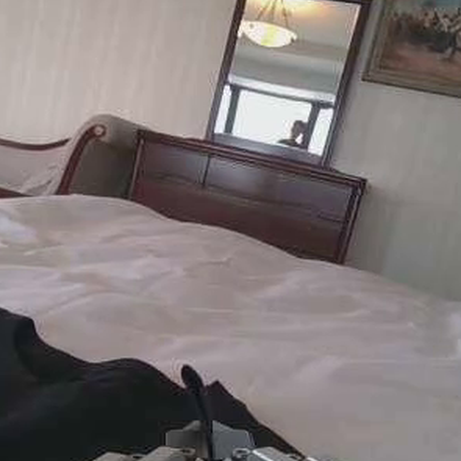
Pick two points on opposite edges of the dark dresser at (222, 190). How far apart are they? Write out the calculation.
Physical size ≈ 111.1 cm
Opposite edges: (135, 169), (354, 222)
Size in the image = √((354 - 135)² + (222 - 169)²) = 225 px
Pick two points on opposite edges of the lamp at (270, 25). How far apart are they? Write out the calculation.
Physical size ≈ 22.7 cm
Opposite edges: (259, 12), (287, 44)
Size in the image = √((287 - 259)² + (44 - 12)²) = 43 px
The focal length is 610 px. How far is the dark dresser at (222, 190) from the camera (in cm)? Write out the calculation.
Distance from the camera = focal length × physical size / size in the image = 610 × 111.1 / 225 = 301.2 cm
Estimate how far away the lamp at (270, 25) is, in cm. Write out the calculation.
Distance from the camera = focal length × physical size / size in the image = 610 × 22.7 / 43 = 322.0 cm
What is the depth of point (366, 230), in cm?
326.8
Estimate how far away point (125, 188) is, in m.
3.402
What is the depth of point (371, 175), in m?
3.220
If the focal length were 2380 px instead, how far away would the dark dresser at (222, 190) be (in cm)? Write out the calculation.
Distance from the camera = focal length × physical size / size in the image = 2380 × 111.1 / 225 = 1175.2 cm
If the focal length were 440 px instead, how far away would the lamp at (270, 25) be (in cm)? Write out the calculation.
Distance from the camera = focal length × physical size / size in the image = 440 × 22.7 / 43 = 232.3 cm
